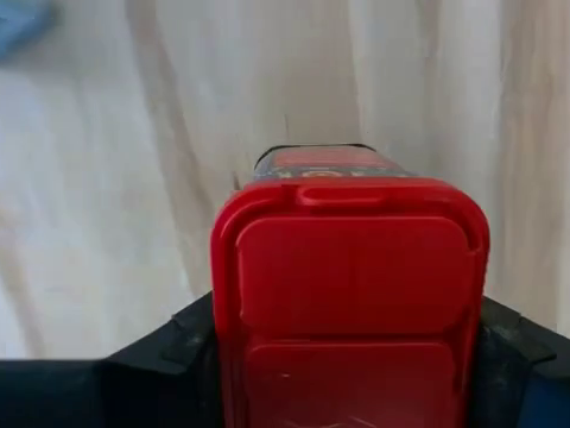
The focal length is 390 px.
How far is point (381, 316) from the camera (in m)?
0.067
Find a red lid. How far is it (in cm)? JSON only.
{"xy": [350, 255], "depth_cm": 6.4}
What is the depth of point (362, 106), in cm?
16.8
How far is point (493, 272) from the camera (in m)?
0.196
